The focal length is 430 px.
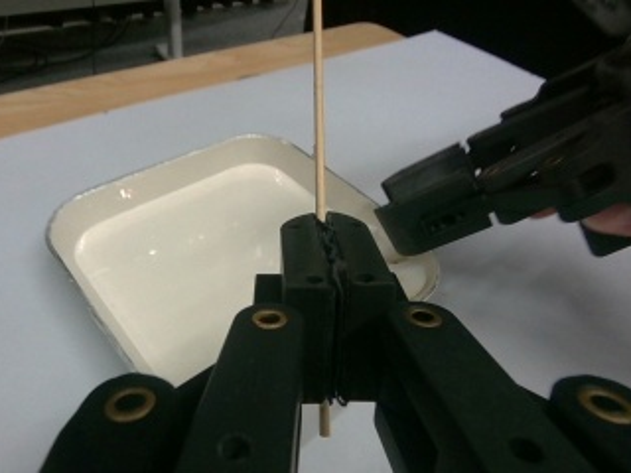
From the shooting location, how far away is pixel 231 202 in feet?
0.821

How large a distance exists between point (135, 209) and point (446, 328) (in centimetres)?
20.4

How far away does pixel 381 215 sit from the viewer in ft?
0.577

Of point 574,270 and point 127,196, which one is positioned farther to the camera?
point 574,270

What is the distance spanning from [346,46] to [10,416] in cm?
46.6

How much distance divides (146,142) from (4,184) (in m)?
0.088

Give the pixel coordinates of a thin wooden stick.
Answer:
(316,97)

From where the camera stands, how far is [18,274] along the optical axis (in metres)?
0.193

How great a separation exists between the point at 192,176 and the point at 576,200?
194 millimetres

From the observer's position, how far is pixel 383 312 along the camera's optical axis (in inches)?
3.03

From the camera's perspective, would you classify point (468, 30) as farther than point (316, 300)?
Yes

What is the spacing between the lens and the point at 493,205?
15.5 centimetres

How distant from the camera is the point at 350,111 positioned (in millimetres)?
351

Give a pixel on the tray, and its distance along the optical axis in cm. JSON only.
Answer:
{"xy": [158, 257], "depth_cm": 21.2}

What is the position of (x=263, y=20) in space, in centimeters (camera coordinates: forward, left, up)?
(220.4, 27.5, 112.3)

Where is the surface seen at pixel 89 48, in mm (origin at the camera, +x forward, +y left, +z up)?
(1723, 953, 795)

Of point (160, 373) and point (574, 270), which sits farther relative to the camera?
point (574, 270)

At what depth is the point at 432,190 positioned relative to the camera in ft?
0.540

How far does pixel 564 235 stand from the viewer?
0.922ft
